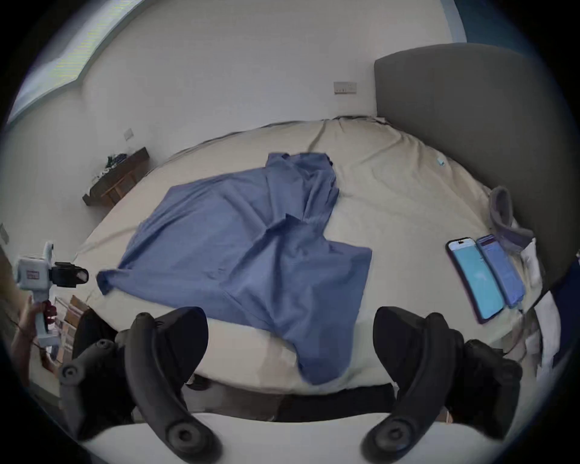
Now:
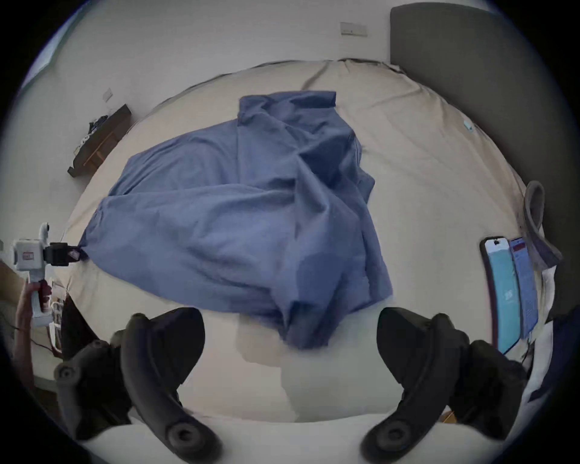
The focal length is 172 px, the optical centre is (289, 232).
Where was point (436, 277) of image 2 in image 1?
[410, 271]
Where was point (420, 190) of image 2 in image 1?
[394, 220]
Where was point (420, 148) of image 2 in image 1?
[396, 191]
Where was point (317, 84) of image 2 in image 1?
[319, 145]
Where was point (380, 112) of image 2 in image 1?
[367, 167]
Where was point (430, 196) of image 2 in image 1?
[401, 223]
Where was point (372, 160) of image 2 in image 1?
[360, 205]
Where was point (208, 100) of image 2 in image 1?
[228, 154]
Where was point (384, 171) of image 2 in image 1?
[369, 211]
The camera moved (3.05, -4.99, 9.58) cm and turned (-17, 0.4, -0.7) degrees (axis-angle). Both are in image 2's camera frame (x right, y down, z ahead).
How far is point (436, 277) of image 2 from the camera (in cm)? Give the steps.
In image 1: (410, 271)
Lens distortion: too large to triangulate
Depth by eye ≈ 13.1 cm
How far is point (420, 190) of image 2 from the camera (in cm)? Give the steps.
In image 1: (394, 220)
Lens distortion: too large to triangulate
Depth by eye ≈ 17.7 cm
